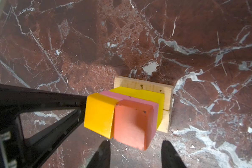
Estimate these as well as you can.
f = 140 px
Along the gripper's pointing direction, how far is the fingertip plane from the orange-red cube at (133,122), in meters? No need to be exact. Looks like 0.02 m.
